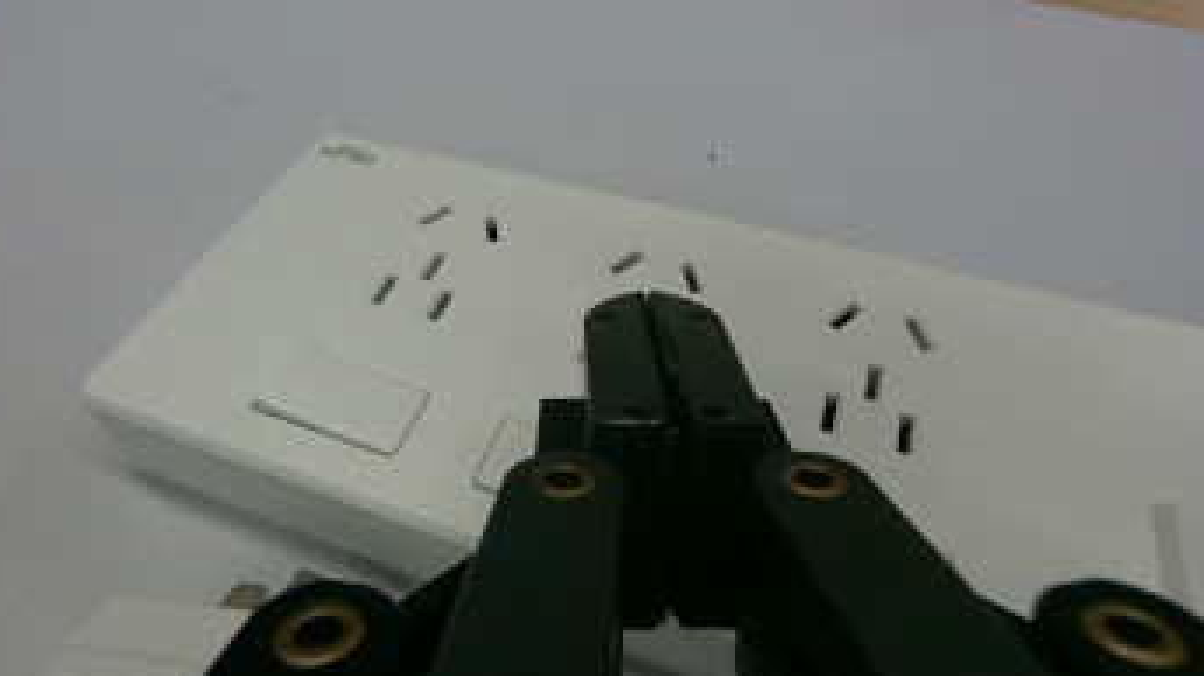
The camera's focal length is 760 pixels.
<question>Going to the white power strip after the rocker switch, would the gripper head right or left?</question>
<answer>Right</answer>
<question>If the rocker switch and the white power strip swapped places, on which side of the white power strip would the rocker switch then be in the image, right or left?</question>
<answer>Right</answer>
